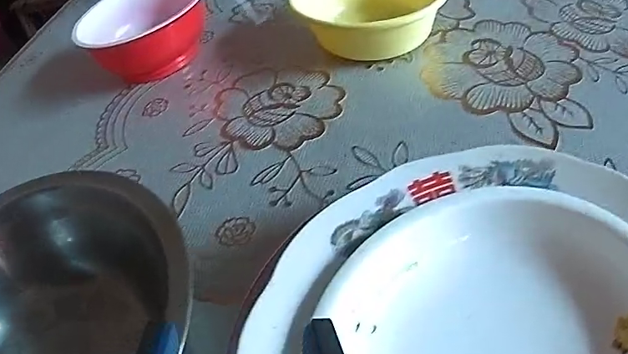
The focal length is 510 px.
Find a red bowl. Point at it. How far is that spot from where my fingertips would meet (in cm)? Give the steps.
Where the fingertips would meet: at (242, 337), depth ≈ 12.9 cm
Red bowl: at (149, 43), depth ≈ 35.7 cm
Ahead = object depth − fingertip depth = 35.7 − 12.9 = 22.8 cm
Right of the fingertips ≈ -6.5 cm
Down from the fingertips ≈ -14.6 cm
Total distance = √(ahead² + right² + down²) = √(22.8² + (-6.5)² + (-14.6)²) = 27.8 cm
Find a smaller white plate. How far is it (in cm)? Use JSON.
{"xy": [521, 320], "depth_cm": 18.0}
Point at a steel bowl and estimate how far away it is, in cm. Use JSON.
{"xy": [38, 297], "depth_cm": 27.0}
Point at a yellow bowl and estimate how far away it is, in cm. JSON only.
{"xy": [367, 6], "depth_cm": 38.1}
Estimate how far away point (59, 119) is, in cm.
40.8
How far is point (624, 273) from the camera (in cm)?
16.1
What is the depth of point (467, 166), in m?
0.21
